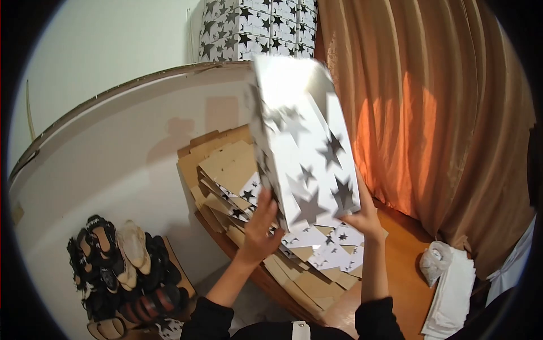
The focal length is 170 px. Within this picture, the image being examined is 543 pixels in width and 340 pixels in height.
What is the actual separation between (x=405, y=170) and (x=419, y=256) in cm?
44.1

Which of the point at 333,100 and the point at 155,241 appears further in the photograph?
the point at 155,241

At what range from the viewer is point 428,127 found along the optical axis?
0.494 meters

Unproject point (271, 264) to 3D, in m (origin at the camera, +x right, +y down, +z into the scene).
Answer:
(-0.019, 0.376, 0.604)

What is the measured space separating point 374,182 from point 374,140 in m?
0.272

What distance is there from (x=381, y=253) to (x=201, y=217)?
2.555 ft

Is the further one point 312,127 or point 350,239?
point 350,239

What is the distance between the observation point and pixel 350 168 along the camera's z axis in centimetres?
27.5

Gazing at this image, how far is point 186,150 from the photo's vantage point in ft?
2.436

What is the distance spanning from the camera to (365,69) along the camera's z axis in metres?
0.632

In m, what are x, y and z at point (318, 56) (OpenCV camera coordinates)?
(0.210, -0.546, 0.705)

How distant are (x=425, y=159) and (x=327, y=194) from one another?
0.650 meters

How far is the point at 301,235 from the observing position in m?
0.612

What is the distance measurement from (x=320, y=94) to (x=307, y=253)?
0.530 m

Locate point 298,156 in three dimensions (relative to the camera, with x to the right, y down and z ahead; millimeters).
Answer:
(32, -16, 244)

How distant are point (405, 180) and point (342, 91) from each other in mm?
537

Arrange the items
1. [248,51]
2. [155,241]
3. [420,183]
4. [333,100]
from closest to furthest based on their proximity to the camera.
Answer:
1. [333,100]
2. [248,51]
3. [420,183]
4. [155,241]

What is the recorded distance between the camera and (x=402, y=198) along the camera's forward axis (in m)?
0.725

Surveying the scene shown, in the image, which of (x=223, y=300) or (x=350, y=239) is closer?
(x=223, y=300)

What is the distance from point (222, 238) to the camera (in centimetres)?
75.3

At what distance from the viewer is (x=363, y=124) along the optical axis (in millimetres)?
786

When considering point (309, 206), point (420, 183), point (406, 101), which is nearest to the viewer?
point (309, 206)

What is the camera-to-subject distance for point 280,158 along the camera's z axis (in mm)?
234
